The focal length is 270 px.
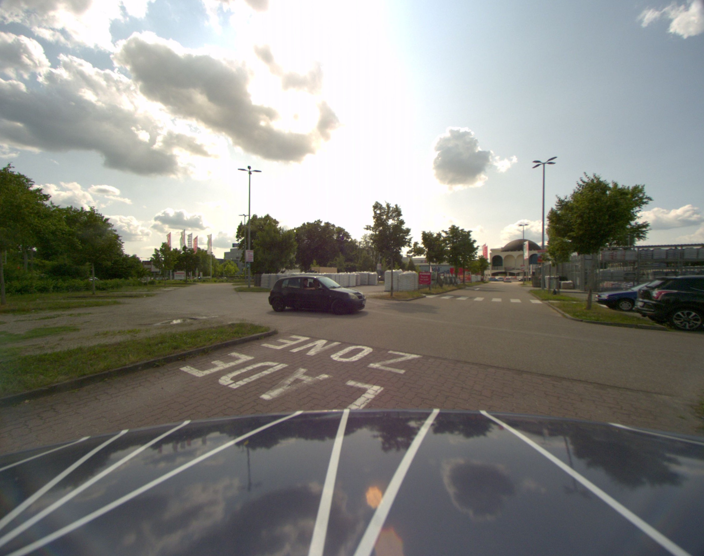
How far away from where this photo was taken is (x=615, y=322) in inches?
353

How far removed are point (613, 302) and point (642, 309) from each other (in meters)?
4.46

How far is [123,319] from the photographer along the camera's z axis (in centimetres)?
920

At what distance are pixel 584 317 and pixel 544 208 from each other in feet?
64.4

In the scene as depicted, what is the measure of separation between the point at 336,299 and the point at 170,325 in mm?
5361

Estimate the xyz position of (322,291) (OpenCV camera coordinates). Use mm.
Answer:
(-1075, 484, 9463)

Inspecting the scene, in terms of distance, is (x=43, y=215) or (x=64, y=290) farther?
(x=64, y=290)

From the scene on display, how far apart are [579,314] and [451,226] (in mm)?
25333

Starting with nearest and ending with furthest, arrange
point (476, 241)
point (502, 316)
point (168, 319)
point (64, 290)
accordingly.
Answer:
point (168, 319)
point (502, 316)
point (64, 290)
point (476, 241)

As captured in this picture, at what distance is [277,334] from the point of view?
6.94 metres

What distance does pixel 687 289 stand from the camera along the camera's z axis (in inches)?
308

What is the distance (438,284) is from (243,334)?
23460 mm

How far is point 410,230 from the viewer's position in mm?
15351

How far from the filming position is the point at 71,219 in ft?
148

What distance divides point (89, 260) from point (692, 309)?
2850 centimetres

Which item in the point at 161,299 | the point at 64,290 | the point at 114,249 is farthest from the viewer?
the point at 64,290

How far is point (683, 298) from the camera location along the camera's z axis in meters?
7.74

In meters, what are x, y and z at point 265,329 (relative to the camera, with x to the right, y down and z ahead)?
(-2.20, 1.30, 6.69)

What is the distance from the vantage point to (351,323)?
865cm

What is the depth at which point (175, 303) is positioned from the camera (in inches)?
579

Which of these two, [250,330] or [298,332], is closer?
[250,330]

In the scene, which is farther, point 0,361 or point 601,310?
point 601,310

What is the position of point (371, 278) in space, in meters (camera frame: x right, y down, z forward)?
(3.10, 0.01, 43.88)
